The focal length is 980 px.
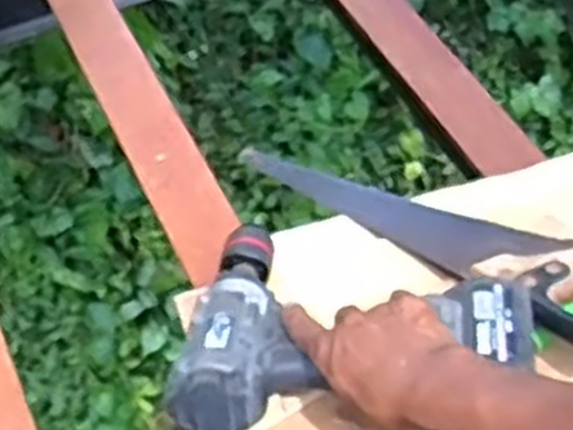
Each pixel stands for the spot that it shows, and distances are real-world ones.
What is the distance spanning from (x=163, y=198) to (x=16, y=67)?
1199 millimetres

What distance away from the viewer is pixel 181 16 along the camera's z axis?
206.3 centimetres

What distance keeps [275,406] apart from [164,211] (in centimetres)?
26.6

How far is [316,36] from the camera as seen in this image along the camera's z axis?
6.972ft

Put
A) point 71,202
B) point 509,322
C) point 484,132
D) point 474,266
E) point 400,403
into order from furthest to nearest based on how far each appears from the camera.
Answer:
point 71,202, point 484,132, point 474,266, point 509,322, point 400,403

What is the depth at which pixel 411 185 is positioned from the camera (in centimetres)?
257.6

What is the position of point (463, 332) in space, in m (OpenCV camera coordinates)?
(0.127, 0.084, 0.694)

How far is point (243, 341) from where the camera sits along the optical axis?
2.331 ft

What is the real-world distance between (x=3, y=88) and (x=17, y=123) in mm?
76

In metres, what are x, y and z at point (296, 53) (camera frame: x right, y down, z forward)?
(0.024, -0.344, 2.144)

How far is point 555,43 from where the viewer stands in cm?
235.2

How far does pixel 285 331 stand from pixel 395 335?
0.394ft

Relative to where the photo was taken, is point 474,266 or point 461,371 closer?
point 461,371

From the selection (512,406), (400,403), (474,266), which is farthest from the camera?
(474,266)

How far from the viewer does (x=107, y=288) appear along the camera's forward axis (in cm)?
245.7

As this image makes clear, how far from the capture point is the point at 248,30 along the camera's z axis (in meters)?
2.089

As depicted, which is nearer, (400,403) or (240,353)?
(400,403)

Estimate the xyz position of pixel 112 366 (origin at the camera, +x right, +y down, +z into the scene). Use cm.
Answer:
(-44.5, 39.2, 256.9)

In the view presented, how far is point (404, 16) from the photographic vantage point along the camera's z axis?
1080 millimetres

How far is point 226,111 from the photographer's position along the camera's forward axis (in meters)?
2.187

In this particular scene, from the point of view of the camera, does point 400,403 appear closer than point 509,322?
Yes

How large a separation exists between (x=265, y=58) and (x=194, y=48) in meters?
0.151

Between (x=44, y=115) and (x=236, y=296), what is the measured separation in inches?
56.50
